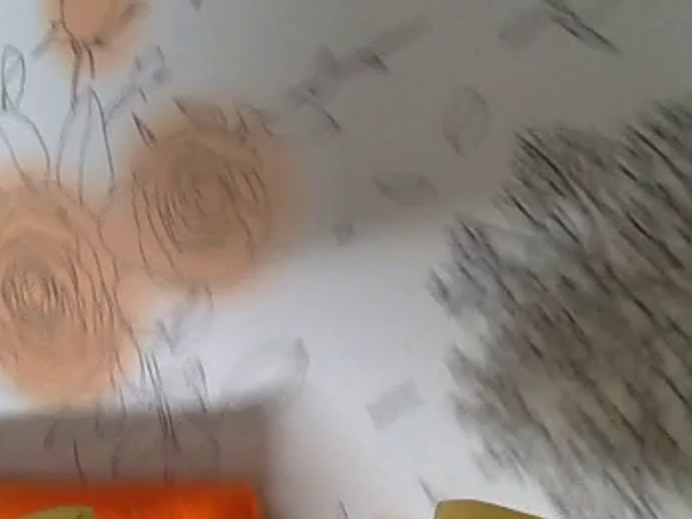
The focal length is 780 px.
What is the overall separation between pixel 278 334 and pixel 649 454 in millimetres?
54

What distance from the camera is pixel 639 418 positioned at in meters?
0.103

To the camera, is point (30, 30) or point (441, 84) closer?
point (441, 84)

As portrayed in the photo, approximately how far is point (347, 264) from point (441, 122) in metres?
0.025

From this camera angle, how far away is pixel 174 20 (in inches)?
4.63

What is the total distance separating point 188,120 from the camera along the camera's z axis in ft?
0.394

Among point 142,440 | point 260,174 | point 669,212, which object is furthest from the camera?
point 142,440

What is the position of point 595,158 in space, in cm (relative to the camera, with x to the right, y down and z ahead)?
(3.0, -1.2, 9.8)

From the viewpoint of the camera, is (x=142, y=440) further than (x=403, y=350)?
Yes

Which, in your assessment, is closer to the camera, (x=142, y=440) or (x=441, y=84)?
(x=441, y=84)

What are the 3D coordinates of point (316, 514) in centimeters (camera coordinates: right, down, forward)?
(-0.5, 4.1, 12.6)

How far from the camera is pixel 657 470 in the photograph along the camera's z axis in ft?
0.338

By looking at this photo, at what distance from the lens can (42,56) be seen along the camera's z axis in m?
0.129

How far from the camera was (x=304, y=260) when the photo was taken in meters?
0.117

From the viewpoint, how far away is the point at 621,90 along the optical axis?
9.5 centimetres

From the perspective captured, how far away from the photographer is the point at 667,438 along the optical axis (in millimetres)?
102

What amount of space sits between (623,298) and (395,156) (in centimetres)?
3.4

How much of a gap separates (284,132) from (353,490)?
56mm

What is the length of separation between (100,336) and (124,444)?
0.021 m

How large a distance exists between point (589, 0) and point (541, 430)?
0.181 feet

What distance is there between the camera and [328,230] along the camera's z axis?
0.376 ft

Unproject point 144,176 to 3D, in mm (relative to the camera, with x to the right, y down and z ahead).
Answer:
(-33, -14, 126)

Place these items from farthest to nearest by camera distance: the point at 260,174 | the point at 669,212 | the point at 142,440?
the point at 142,440, the point at 260,174, the point at 669,212
